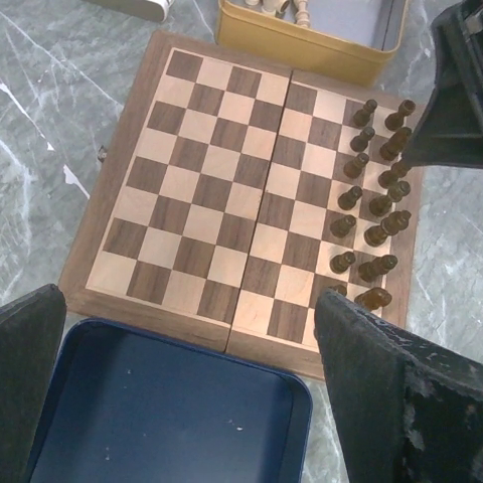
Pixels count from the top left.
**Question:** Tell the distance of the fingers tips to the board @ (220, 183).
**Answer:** My estimate: 24.9 cm.

